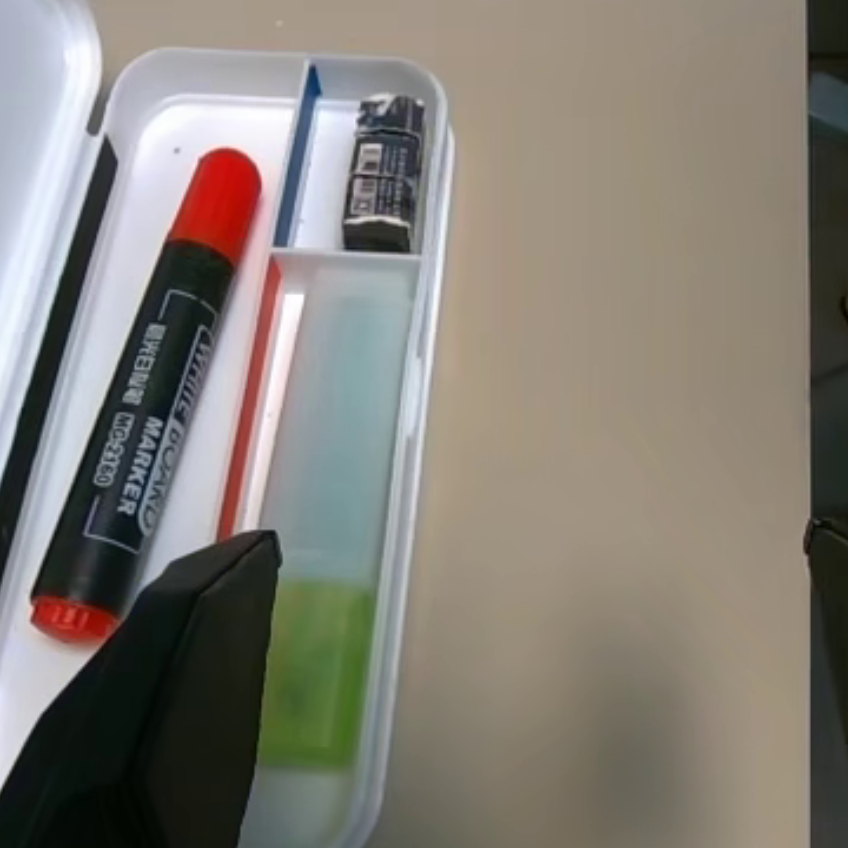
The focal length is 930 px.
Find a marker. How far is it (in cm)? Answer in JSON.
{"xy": [156, 406], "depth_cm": 20.2}
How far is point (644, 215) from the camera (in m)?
0.242
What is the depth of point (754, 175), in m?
0.247
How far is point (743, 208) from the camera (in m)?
0.243
